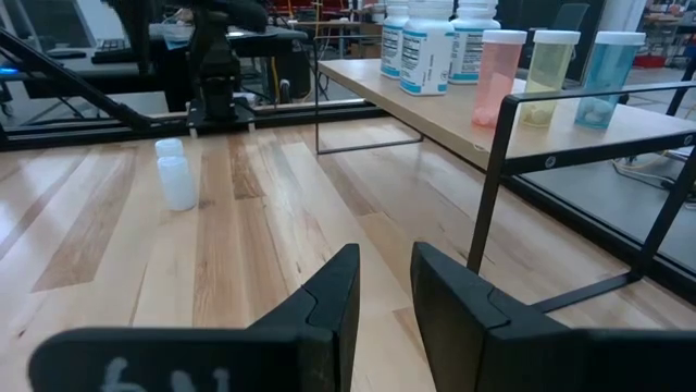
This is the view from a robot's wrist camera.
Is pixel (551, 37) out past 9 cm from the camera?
Yep
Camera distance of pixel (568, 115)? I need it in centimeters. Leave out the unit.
28.0
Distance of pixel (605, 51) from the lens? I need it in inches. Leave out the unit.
9.4
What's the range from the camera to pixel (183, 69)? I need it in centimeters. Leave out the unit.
107.9
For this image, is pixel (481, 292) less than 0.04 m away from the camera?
Nope
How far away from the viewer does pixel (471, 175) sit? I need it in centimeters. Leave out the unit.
52.6
